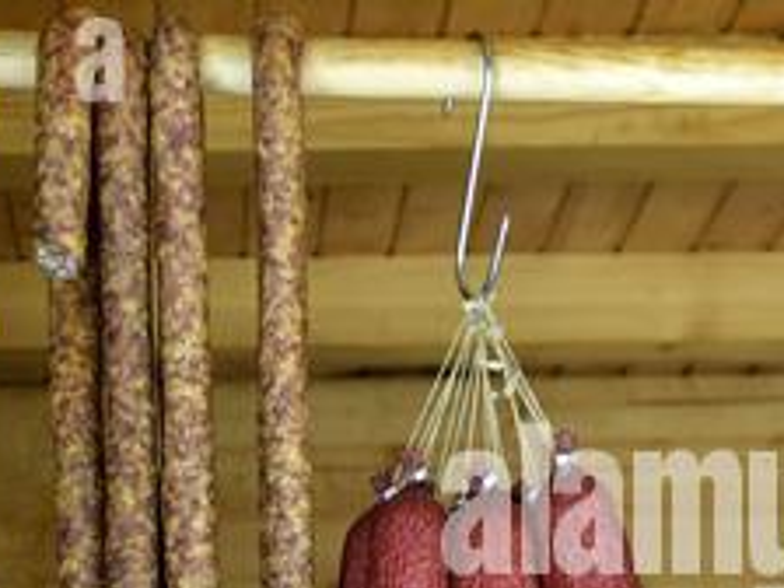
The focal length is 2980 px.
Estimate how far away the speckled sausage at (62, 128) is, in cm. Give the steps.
Edges: (66, 13), (61, 279)
True size ≈ 31.2 cm
Apparent size = √((66 - 61)² + (279 - 13)²) = 266 px
Distance = focal length · true size / apparent size = 2980 · 31.2 / 266 = 349.5 cm
